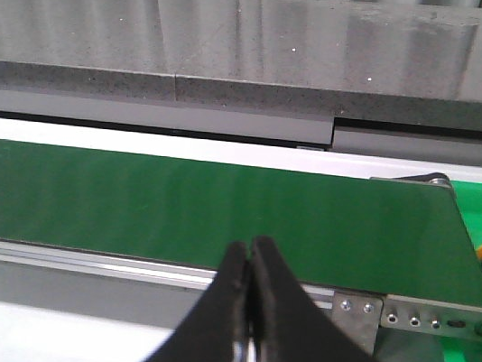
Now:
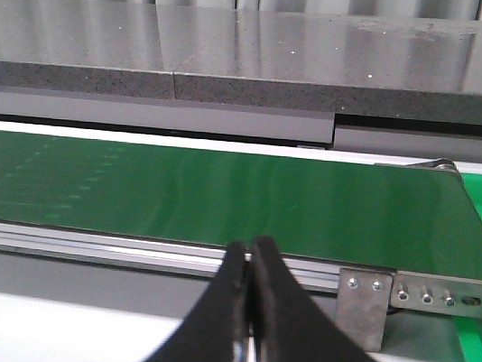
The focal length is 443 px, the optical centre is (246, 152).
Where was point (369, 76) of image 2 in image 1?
[369, 79]
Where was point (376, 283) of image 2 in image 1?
[368, 305]
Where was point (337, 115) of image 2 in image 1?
[336, 118]
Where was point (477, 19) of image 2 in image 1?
[480, 6]
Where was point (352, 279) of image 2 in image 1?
[345, 301]
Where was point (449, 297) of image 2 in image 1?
[435, 320]
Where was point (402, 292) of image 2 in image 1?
[391, 315]
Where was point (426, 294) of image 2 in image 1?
[414, 317]
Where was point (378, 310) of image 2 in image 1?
[369, 329]
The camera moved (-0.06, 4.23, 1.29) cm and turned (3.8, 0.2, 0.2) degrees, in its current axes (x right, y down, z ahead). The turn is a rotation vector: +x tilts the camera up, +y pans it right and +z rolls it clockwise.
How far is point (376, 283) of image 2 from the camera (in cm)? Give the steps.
In image 1: (368, 305)
Lens distortion: small
With the camera's turn undone = (368, 305) rotated by (-3.8, -0.2, -0.2) degrees = (370, 338)
Disparity in y = 338 − 283 = 55 px
Pixels from centre = 338 − 152 = 186 px
Depth = (focal length × move down − pixels from centre × move ahead) / disparity = (443 × 4.23 − 186 × 1.29) / 55 = (1873.89 − 239.94) / 55 = 1633.95 / 55 = 29.7 cm
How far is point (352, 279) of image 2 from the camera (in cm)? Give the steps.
In image 1: (345, 301)
Lens distortion: small
With the camera's turn undone = (345, 301) rotated by (-3.8, -0.2, -0.2) degrees = (346, 334)
Disparity in y = 334 − 279 = 55 px
Pixels from centre = 334 − 152 = 182 px
Depth = (focal length × move down − pixels from centre × move ahead) / disparity = (443 × 4.23 − 182 × 1.29) / 55 = (1873.89 − 234.78) / 55 = 1639.11 / 55 = 29.8 cm
